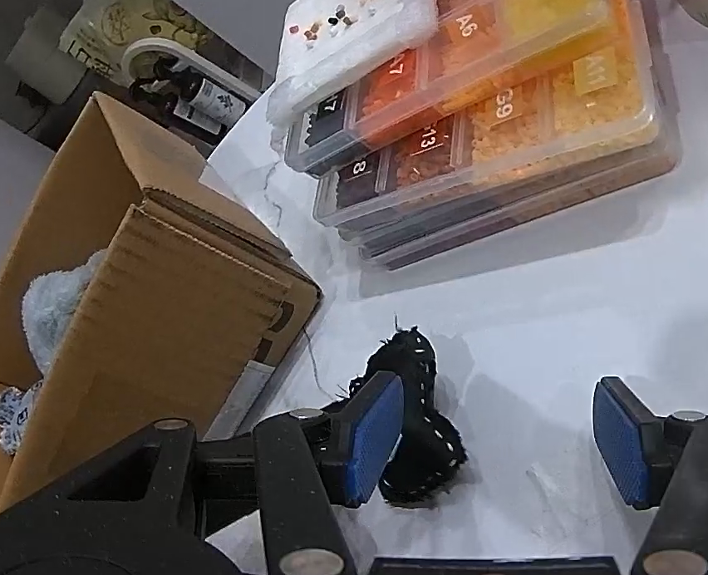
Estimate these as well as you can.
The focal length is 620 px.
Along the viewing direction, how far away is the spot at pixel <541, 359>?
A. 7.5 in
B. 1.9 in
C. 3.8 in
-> A
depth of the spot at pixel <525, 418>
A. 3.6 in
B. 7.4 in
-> B
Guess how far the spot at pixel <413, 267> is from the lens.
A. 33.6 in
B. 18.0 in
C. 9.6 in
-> C
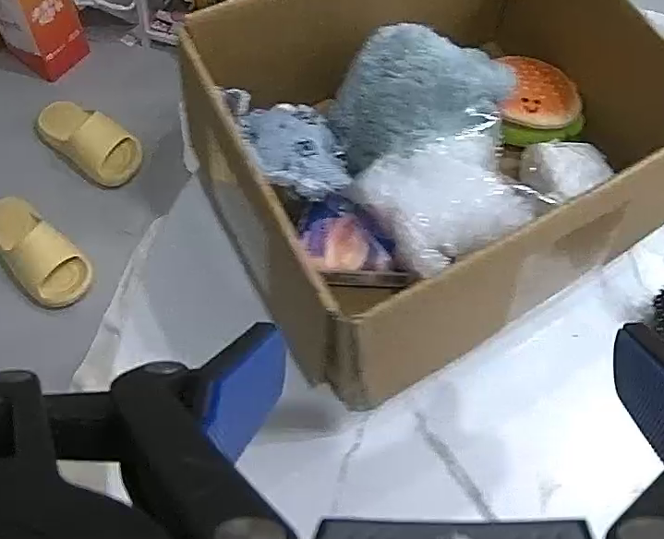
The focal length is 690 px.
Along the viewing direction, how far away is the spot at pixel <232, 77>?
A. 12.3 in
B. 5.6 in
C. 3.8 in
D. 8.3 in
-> A
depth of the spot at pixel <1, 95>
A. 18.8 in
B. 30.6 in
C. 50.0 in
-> C
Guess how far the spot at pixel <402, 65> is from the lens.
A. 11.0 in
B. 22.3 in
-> A
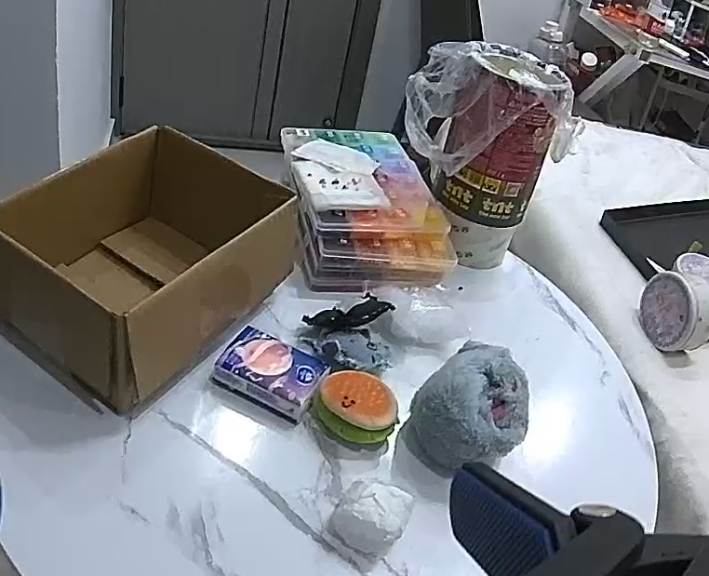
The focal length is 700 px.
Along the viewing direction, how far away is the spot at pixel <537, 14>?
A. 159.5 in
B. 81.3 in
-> B
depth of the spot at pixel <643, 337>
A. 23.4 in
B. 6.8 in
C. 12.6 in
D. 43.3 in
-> D
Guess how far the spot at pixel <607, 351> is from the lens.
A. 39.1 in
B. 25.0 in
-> B
